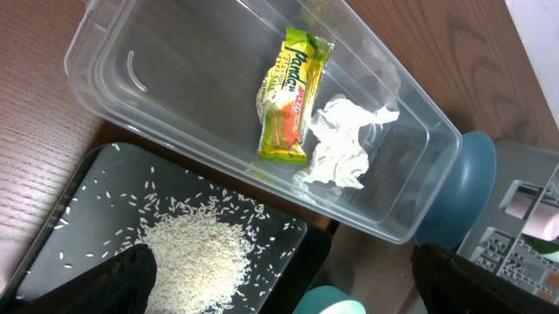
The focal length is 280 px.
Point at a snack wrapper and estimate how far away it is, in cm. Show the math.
Position in the image: (286, 96)
Edge pixels: (259, 89), (313, 101)
Size in pixels = sqrt((313 - 259)^2 + (101 - 89)^2) = 55 px
True size: about 5.2 cm
Depth = focal length * true size / size in pixels = 280 * 5.2 / 55 = 26.5 cm
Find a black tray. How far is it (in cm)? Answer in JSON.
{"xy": [113, 171], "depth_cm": 23.7}
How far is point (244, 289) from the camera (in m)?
0.34
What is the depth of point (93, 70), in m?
0.21
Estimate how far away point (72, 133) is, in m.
0.22
